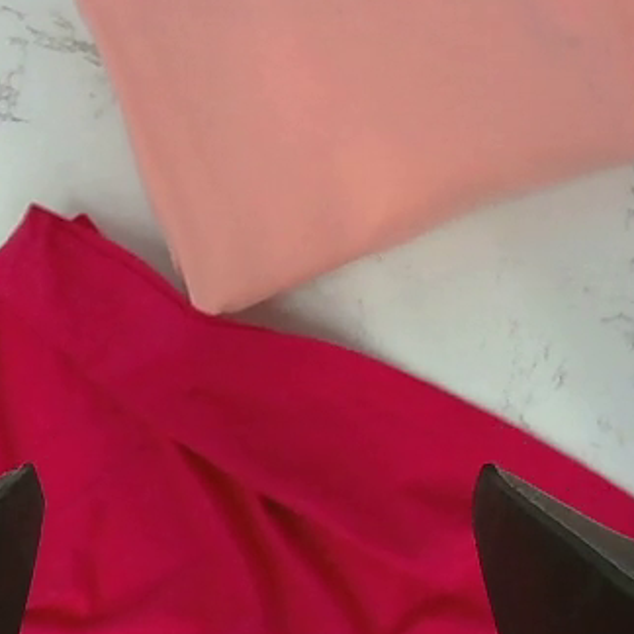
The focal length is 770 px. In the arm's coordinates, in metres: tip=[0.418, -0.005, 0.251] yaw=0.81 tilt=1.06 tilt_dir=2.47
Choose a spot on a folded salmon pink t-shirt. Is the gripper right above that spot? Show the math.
Folded salmon pink t-shirt: pixel (386, 69)
Spot straight below the gripper: (334, 512)
Error right in the picture ≈ 0.033 m
Error up in the picture ≈ 0.186 m
Picture right, in the arm's axes = (cos(yaw), sin(yaw)) = (cos(0.81), sin(0.81)) = (0.689, 0.724)
Picture up, in the arm's axes = (-sin(yaw), cos(yaw)) = (-0.724, 0.689)
Move = error right * picture right + error up * picture up = 0.033 * (0.689, 0.724) + 0.186 * (-0.724, 0.689) = (-0.112, 0.152) m
Goal = tip + move = (0.418, -0.005) + (-0.112, 0.152) = (0.306, 0.147) m
Distance to move = sqrt((-0.112)^2 + 0.152^2) = 0.189 m
Lined up (within 0.02 m)? 0.189 >= 0.02, so no
